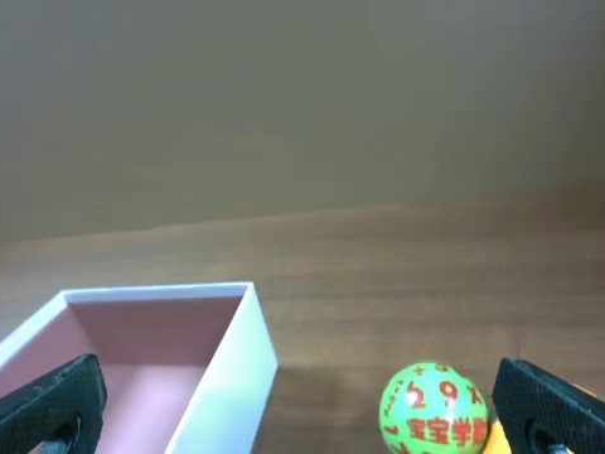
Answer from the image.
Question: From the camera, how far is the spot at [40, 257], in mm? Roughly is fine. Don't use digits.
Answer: seven hundred seven millimetres

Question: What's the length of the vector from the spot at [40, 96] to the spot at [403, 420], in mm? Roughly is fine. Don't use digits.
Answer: seven hundred four millimetres

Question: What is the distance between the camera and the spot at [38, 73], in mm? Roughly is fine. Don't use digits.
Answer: six hundred thirty-one millimetres

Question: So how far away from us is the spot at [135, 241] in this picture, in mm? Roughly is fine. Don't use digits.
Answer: six hundred ninety-three millimetres

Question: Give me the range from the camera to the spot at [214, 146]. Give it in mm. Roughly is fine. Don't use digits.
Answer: six hundred thirty-seven millimetres

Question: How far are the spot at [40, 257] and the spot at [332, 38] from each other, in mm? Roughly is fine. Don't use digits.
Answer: five hundred ninety-nine millimetres

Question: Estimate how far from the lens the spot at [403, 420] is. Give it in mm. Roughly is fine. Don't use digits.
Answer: two hundred thirty-three millimetres

